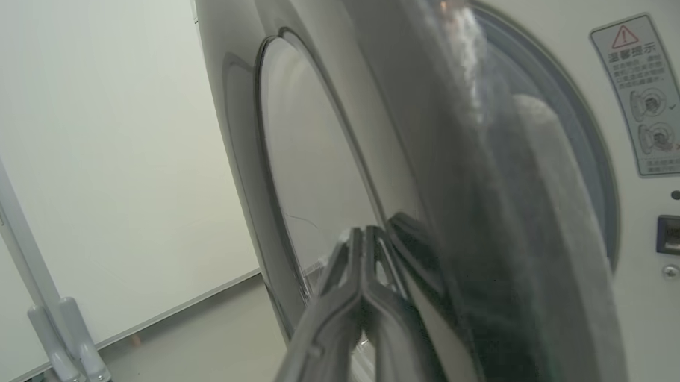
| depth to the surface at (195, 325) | 1257 millimeters |
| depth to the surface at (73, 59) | 1025 millimeters |
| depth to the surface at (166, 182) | 1220 millimeters |
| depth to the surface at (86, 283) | 1068 millimeters |
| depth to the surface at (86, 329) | 1071 millimeters |
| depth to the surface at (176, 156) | 1241 millimeters |
